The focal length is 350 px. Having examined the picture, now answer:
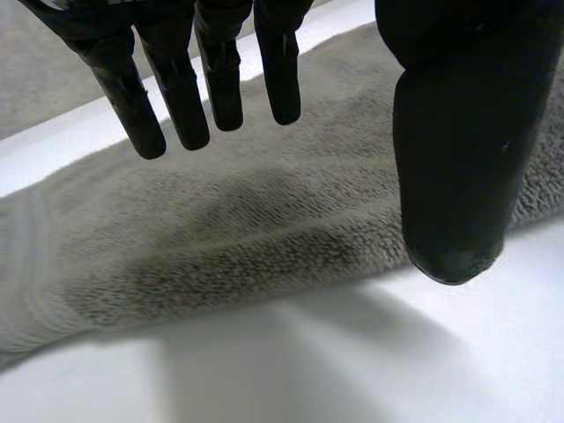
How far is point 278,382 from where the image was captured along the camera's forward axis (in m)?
0.147

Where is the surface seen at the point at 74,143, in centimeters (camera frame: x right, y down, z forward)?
(-27.7, -9.5, 45.6)

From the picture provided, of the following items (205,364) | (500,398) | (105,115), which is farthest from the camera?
(105,115)

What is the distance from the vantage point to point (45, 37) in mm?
588

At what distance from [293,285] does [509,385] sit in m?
0.096

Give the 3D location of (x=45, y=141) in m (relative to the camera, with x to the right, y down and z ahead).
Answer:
(-0.352, -0.108, 0.509)

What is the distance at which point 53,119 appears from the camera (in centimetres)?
62.5

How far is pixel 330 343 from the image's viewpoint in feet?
0.506

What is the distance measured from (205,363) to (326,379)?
5.8cm

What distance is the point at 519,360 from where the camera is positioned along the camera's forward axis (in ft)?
0.421

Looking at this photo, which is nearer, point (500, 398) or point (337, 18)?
point (500, 398)

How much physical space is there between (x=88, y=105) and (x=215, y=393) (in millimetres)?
658

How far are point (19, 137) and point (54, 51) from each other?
0.163 metres

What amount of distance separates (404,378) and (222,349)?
0.272 ft

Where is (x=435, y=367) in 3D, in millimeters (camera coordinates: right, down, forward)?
(60, 60, 134)

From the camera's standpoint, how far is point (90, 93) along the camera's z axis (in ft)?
2.153

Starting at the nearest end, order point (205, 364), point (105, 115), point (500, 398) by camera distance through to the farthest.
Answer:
point (500, 398)
point (205, 364)
point (105, 115)

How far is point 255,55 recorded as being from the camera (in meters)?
0.595

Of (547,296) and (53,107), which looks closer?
(547,296)

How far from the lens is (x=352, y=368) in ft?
0.465

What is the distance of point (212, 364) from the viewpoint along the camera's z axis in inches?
6.33
